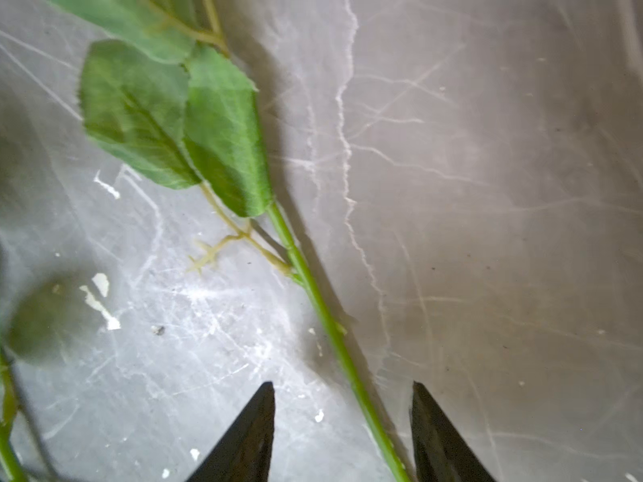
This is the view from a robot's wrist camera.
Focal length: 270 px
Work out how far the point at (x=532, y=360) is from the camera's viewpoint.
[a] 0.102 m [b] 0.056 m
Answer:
[a] 0.102 m
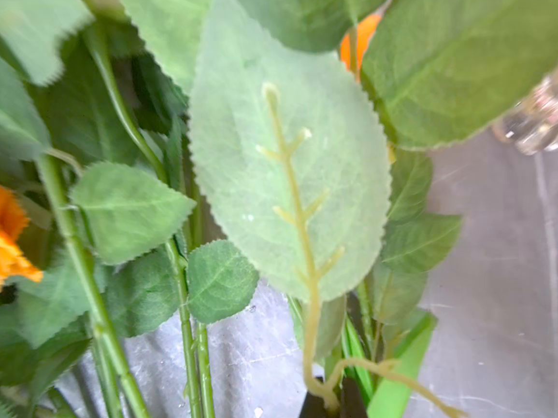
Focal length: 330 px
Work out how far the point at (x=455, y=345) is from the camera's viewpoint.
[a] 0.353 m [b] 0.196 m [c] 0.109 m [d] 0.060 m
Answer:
[b] 0.196 m
